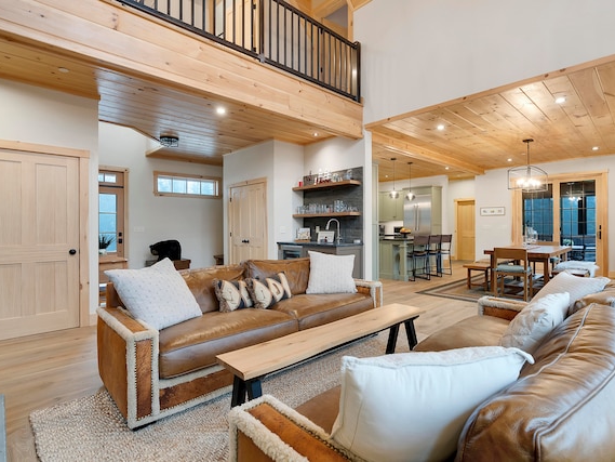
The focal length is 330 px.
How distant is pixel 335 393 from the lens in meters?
1.36

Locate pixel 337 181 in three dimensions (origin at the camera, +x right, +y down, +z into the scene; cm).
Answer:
(49, -80, 530)

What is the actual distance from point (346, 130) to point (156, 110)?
257cm

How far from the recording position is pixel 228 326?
90.4 inches

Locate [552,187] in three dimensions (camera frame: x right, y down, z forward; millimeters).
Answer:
(5653, -997, 7495)

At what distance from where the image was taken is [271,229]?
570 centimetres

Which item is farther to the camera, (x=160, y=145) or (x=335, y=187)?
(x=160, y=145)

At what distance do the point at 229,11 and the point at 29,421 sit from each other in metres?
6.58

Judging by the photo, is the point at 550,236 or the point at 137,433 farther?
the point at 550,236

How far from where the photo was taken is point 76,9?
2.61m

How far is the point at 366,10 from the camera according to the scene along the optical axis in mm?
4944

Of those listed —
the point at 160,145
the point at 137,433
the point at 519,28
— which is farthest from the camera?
the point at 160,145

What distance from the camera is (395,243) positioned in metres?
7.06

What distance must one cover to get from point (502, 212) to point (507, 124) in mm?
3932

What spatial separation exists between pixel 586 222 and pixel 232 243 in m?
7.63

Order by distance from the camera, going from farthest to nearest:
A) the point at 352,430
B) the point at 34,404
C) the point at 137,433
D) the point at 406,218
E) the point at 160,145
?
the point at 406,218
the point at 160,145
the point at 34,404
the point at 137,433
the point at 352,430

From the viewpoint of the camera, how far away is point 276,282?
3045mm

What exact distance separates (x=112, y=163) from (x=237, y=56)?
4.58 m

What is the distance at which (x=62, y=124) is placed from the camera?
3784mm

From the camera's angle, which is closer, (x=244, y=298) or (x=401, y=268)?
(x=244, y=298)

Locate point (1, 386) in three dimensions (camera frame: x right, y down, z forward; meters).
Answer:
(-2.19, 1.12, 2.43)

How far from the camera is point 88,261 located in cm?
391

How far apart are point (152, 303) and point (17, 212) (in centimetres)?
248
